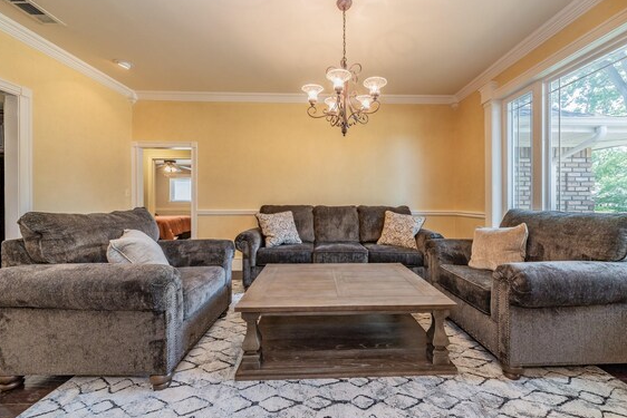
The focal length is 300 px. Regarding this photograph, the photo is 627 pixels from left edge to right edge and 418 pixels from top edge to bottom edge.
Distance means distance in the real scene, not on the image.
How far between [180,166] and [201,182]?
5.45m

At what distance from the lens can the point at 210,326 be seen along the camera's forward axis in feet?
7.75

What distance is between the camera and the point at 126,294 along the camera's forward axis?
162 cm

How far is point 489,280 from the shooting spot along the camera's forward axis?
6.91 feet

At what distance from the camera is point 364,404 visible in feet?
4.98

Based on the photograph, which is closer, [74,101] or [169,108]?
[74,101]

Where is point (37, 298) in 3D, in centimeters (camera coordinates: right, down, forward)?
(-144, 47, 164)

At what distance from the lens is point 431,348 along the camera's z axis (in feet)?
6.04

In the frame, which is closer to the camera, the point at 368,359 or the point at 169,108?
the point at 368,359

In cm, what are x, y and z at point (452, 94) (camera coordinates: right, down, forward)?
(207, -170, 440)

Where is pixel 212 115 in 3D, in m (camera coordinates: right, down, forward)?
(-1.49, -1.39, 4.53)

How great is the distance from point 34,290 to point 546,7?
3988 mm

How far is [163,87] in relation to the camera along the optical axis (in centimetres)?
426

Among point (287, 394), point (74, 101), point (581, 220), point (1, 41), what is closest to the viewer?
point (287, 394)

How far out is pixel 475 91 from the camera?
3.93m

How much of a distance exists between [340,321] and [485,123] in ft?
10.1

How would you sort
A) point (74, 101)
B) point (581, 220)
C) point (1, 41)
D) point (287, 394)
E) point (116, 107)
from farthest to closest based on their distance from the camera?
point (116, 107), point (74, 101), point (1, 41), point (581, 220), point (287, 394)

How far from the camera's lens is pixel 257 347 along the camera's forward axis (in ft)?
5.82

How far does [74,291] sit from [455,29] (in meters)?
3.44

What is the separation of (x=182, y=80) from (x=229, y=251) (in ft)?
8.55

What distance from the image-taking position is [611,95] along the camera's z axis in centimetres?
224

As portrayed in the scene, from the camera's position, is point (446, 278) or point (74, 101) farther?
point (74, 101)

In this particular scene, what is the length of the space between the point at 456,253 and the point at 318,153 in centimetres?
254
